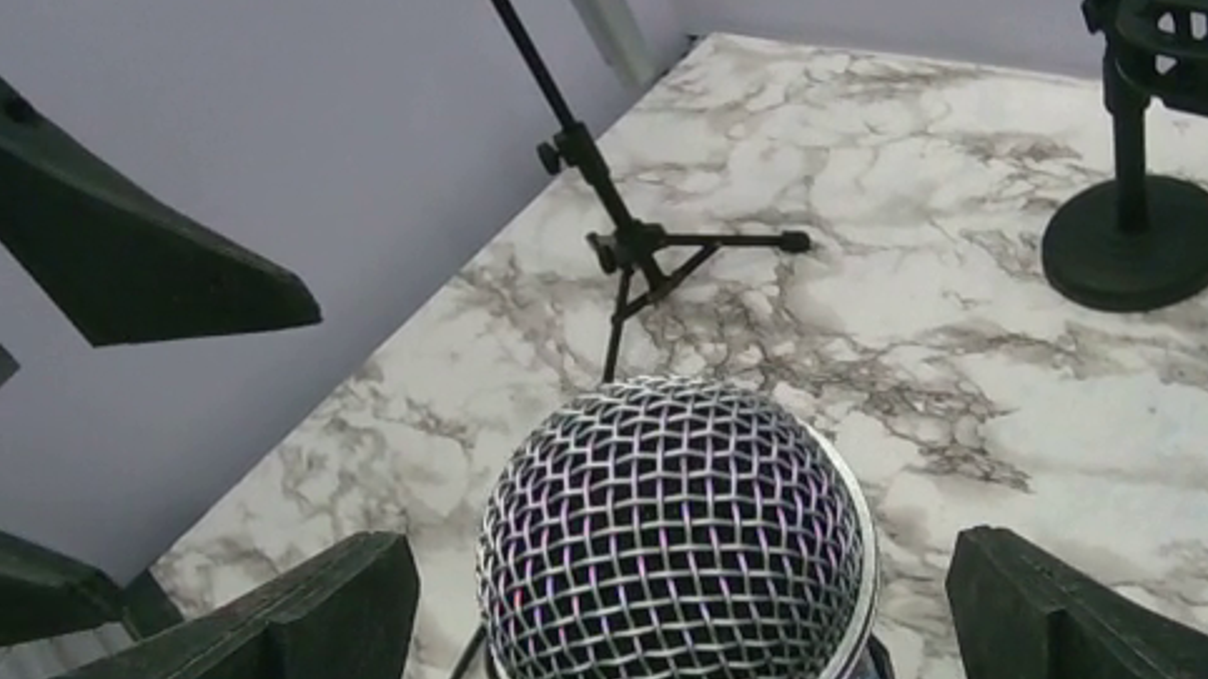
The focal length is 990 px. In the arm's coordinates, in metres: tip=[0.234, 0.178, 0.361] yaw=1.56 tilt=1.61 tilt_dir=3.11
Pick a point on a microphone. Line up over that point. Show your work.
Microphone: pixel (677, 564)
Where the gripper would land: (680, 551)
Offset right in the picture ≈ 0.012 m
Offset up in the picture ≈ -0.025 m
Picture right, in the arm's axes = (cos(yaw), sin(yaw)) = (cos(1.56), sin(1.56)) = (0.011, 1.000)
Picture up, in the arm's axes = (-sin(yaw), cos(yaw)) = (-1.000, 0.011)
Move = offset right · picture right + offset up · picture up = 0.012 · (0.011, 1.000) + (-0.025) · (-1.000, 0.011) = (0.025, 0.012) m
Goal = tip + move = (0.234, 0.178) + (0.025, 0.012) = (0.259, 0.190) m
Distance to move = √(0.025² + 0.012²) = 0.028 m
Lined up before the move (within 0.02 m)? 0.028 ≥ 0.02, so no
